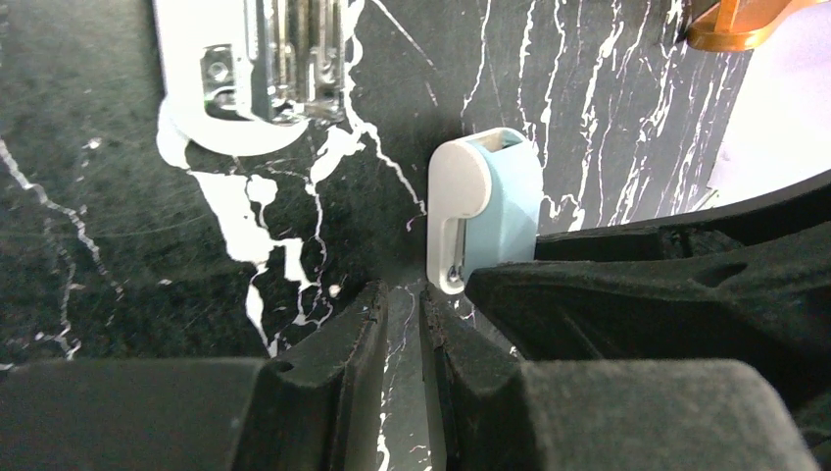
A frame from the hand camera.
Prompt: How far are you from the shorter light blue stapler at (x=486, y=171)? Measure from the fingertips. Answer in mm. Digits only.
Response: 51

